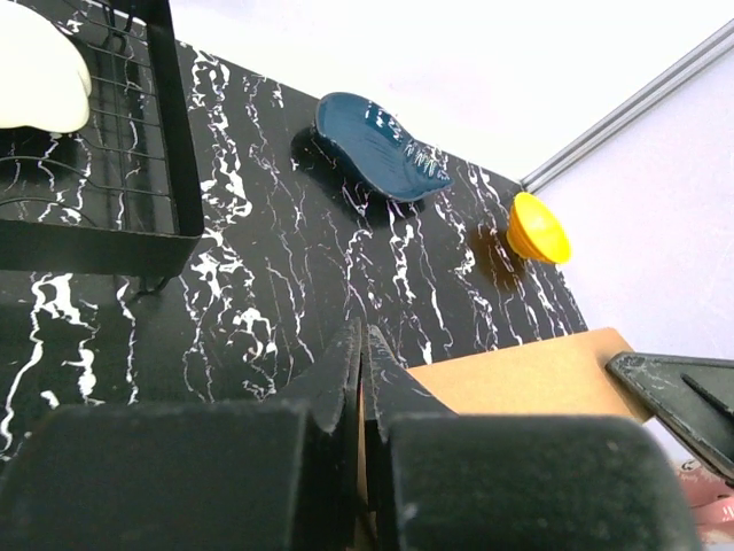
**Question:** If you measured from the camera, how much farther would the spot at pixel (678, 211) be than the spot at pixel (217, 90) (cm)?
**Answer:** By about 22 cm.

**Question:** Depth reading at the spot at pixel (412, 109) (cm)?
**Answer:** Looks like 66 cm.

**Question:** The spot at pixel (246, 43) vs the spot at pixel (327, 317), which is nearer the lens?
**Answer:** Closer: the spot at pixel (327, 317)

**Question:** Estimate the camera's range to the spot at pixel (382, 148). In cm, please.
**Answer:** It's 58 cm away.

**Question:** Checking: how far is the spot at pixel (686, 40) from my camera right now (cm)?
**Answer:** Roughly 66 cm from the viewpoint.

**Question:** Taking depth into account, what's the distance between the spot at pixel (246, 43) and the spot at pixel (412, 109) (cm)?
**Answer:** Close to 26 cm.

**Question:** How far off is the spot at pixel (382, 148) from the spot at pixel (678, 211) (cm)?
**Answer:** They're about 48 cm apart.

